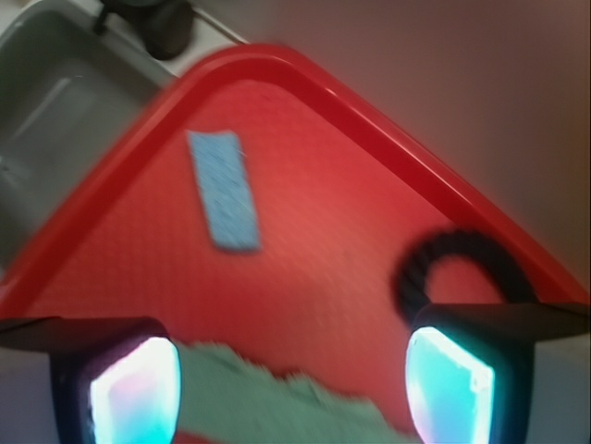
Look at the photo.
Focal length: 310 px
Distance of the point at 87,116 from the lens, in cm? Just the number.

23.9

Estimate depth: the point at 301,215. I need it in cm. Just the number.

20.9

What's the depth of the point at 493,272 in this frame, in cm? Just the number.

20.2

